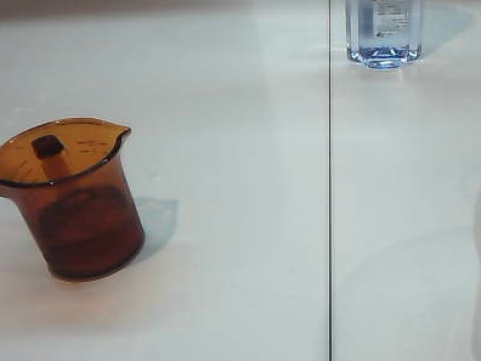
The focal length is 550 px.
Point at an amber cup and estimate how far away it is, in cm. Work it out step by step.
Pixel: (71, 198)
Edges: (48, 122), (70, 281)
Size in pixels = √((70 − 48)² + (281 − 122)²) = 161 px
Real size ≈ 8.0 cm
Depth = focal length × real size / size in pixels = 550 × 8.0 / 161 = 27.3 cm
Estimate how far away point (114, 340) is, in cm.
24.8
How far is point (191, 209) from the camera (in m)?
0.317
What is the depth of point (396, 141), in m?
0.360
